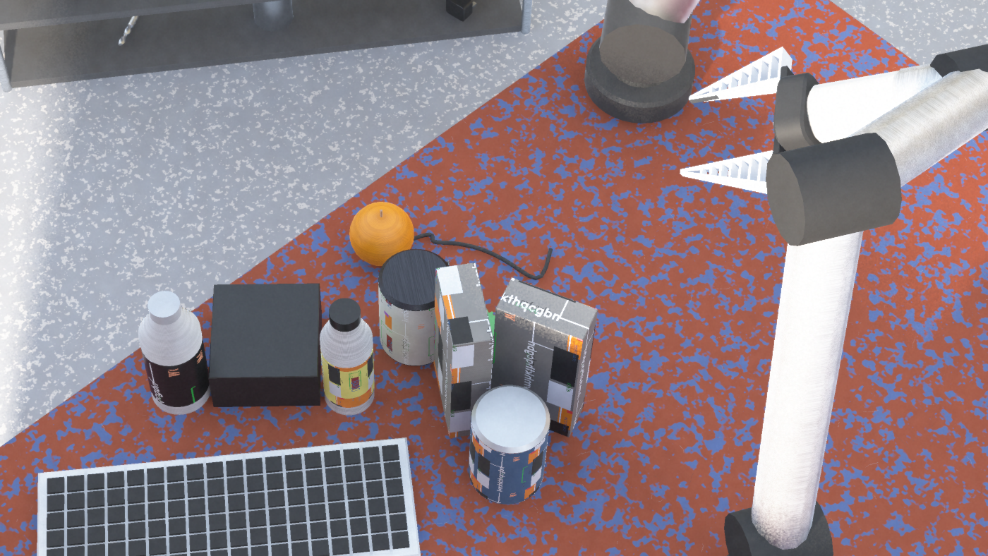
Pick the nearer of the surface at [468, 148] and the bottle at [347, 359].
The bottle at [347, 359]

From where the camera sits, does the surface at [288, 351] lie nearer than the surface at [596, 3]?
Yep

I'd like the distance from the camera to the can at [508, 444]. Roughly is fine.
About 1.7 meters

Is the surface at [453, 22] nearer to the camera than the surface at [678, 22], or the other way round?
The surface at [678, 22]

